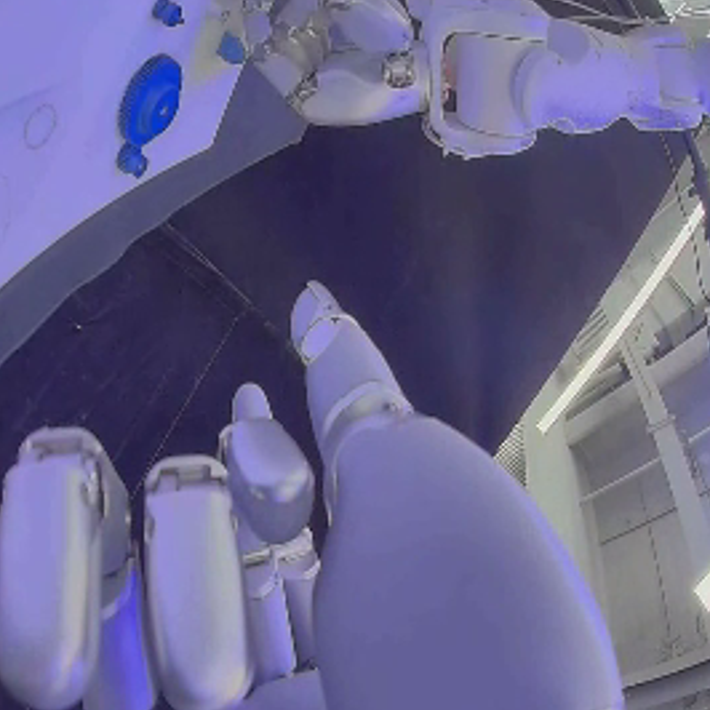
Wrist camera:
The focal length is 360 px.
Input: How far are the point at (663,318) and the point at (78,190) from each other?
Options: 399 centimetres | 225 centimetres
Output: 399 centimetres
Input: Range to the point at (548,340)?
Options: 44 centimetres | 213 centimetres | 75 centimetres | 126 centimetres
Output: 126 centimetres
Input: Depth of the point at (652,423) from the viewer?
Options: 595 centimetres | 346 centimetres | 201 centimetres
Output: 201 centimetres
